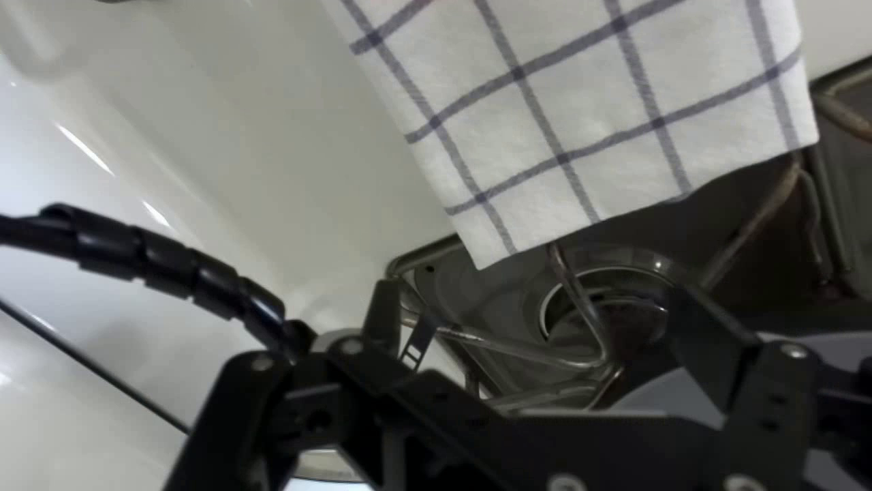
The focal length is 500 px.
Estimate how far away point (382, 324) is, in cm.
12.8
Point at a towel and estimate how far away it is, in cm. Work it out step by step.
Location: (585, 103)
Edge pixels: (402, 134), (818, 134)
Apparent span = 818 − 402 = 416 px
True span ≈ 15.4 cm
Distance = focal length × true span / apparent span = 500 × 15.4 / 416 = 18.5 cm
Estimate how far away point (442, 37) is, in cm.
18.2
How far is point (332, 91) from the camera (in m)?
0.24
